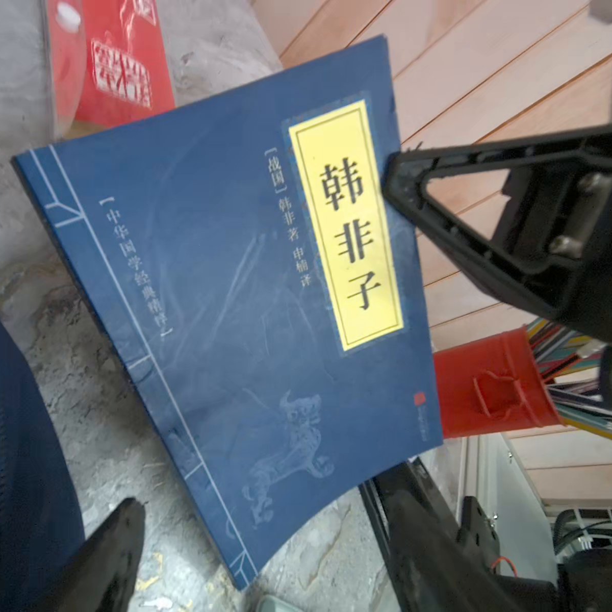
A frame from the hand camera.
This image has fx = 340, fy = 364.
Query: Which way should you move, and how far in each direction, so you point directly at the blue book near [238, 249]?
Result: 9 mm to the left and 49 mm up
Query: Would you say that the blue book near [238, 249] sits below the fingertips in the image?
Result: No
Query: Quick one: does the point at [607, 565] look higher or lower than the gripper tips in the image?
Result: Lower
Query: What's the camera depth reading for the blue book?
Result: Around 134 mm
